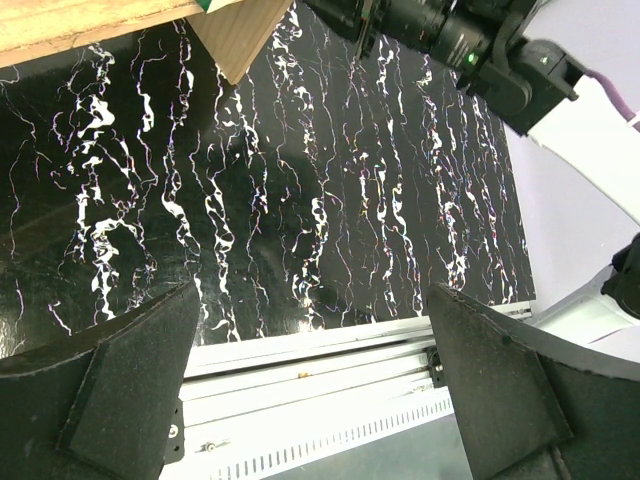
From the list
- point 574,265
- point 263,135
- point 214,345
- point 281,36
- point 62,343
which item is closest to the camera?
point 62,343

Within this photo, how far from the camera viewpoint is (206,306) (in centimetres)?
49.2

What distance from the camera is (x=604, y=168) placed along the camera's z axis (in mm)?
361

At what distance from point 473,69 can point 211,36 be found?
362mm

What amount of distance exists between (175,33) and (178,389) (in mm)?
556

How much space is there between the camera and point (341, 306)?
60.0 cm

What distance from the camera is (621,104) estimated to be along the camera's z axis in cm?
35.1

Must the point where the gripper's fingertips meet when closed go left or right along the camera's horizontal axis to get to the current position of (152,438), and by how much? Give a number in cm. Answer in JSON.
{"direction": "left", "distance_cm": 4.5}

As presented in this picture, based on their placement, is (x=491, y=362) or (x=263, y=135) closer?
(x=491, y=362)

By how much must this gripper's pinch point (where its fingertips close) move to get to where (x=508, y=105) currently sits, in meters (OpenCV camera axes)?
(0.178, -0.149, 0.215)

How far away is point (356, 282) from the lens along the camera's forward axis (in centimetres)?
62.4

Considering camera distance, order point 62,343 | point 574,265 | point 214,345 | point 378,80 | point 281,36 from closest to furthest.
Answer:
point 62,343
point 214,345
point 281,36
point 378,80
point 574,265

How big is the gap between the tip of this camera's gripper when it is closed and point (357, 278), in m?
0.481

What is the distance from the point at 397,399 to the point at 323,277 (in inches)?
9.14

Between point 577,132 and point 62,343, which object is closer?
point 62,343

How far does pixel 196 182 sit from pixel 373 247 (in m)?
0.302

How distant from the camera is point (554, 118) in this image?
358 millimetres

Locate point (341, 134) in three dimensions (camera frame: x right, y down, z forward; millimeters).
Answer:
(34, -186, 666)

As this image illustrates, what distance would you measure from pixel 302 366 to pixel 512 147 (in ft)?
2.480

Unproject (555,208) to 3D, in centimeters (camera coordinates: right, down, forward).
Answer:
(52.6, -7.9, 86.9)

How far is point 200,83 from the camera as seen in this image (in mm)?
545

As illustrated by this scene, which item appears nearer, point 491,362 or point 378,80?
point 491,362

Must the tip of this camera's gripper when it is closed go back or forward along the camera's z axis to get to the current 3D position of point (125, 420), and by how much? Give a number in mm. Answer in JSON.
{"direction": "back", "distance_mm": 57}

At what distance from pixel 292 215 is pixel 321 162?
109mm

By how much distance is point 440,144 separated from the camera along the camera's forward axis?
0.802 m

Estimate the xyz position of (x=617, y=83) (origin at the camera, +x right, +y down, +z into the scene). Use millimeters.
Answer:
(598, -324, 779)

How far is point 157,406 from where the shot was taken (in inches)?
4.33
